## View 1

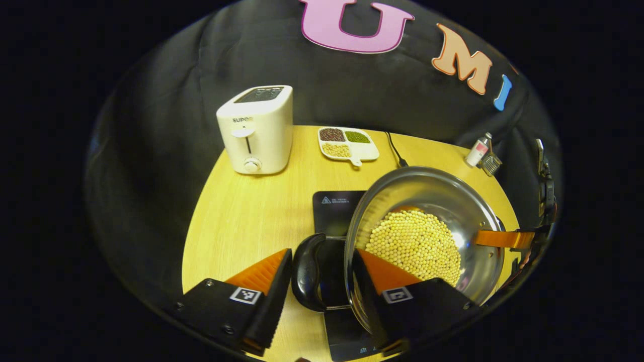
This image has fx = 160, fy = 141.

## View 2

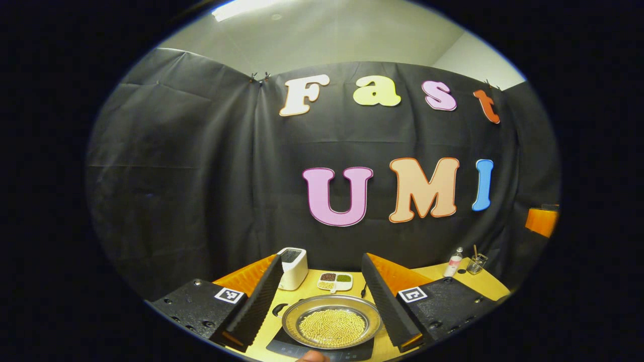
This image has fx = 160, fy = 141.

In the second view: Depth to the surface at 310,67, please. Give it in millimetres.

~734 mm

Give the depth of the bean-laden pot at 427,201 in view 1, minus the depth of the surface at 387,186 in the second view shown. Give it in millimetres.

-409 mm

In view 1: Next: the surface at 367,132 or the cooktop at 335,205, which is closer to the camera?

The cooktop at 335,205

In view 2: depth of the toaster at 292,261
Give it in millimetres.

~572 mm

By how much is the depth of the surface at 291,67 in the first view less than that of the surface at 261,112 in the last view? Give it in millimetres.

491 mm

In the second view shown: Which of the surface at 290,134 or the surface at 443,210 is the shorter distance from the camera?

The surface at 443,210

